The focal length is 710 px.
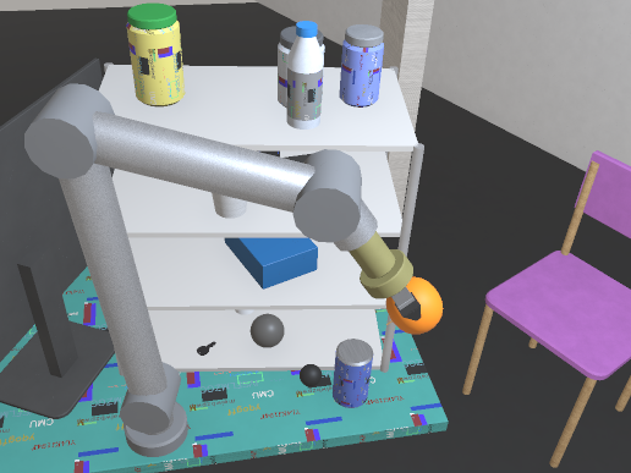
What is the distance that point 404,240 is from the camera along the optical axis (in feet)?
3.817

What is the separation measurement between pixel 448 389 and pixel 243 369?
1.361 meters

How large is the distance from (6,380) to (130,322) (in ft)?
1.404

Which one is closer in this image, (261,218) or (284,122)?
(284,122)

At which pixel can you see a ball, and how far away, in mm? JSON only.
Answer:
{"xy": [267, 330], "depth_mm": 1344}

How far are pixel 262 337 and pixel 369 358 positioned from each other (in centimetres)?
23.1

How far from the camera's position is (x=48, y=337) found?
124.0 centimetres

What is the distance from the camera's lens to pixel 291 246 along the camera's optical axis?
1.294m

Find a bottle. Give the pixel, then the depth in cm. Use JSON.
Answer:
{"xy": [305, 78], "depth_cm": 104.0}

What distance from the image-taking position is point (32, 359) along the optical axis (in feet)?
4.379

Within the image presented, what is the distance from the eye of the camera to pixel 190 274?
1.305m

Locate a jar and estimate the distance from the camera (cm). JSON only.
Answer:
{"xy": [361, 65], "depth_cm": 110.5}

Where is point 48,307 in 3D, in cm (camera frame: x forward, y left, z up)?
(121.1, 46.0, -12.2)

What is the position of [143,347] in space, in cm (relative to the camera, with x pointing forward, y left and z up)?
(106.2, 26.0, -16.9)

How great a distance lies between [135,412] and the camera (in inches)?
44.27

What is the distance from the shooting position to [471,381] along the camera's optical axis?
2.464 m

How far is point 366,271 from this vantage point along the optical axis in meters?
0.946

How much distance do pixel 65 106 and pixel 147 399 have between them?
0.498m
